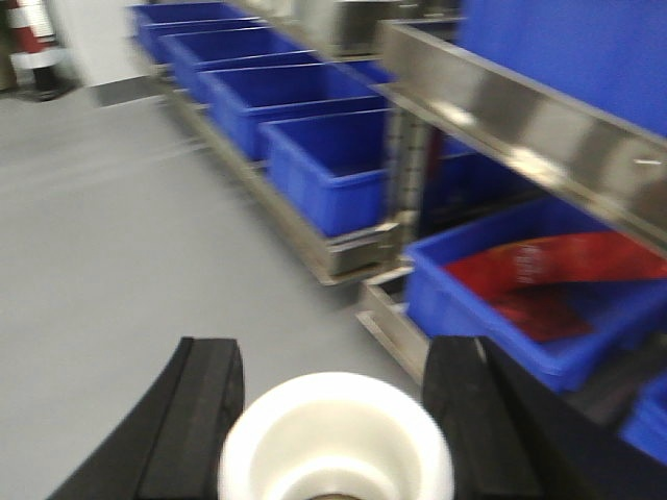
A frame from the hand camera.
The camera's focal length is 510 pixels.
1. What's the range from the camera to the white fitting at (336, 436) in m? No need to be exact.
~0.1m.
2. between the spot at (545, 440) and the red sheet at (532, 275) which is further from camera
The red sheet at (532, 275).
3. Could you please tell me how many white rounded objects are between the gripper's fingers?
There is one white rounded object between the fingers.
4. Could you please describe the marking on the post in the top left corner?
It has red and white bands.
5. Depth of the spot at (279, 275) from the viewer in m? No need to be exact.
~1.6m.
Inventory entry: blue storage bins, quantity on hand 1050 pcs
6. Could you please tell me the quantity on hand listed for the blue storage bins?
1050 pcs
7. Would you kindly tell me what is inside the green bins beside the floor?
The bins are actually blue rather than green, and one of them on the right holds something red.
